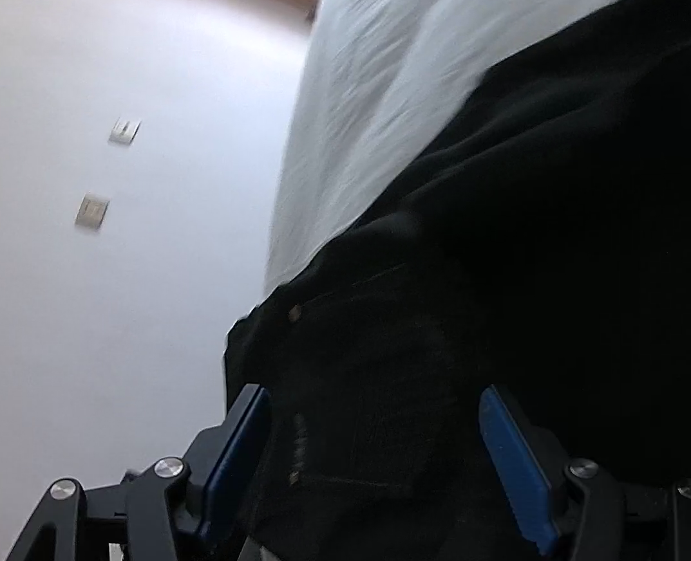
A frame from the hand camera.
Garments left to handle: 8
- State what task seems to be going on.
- Handling a dark garment, perhaps to fold it
- Please tell me the depth of the pants seen at 597,226 as seen from the camera.
- I'd estimate 0.11 m.
- So how far away from us is the point at 171,109 in this picture?
- Roughly 1.34 m from the viewpoint.
- Taking depth into account, what's the distance between the pants seen at 597,226 and the point at 40,231?
- I get 1.33 m.
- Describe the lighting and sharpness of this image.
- The image is dim and somewhat blurry, with the dark fabric showing little detail.
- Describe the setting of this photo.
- It looks like an indoor room with a pale wall that has two small plates on it, and a white cloth-covered surface.
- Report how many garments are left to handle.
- There are 8 garments left to handle.
- Could you estimate how far the point at 228,441 is from the camera?
- 0.09 m, roughly.
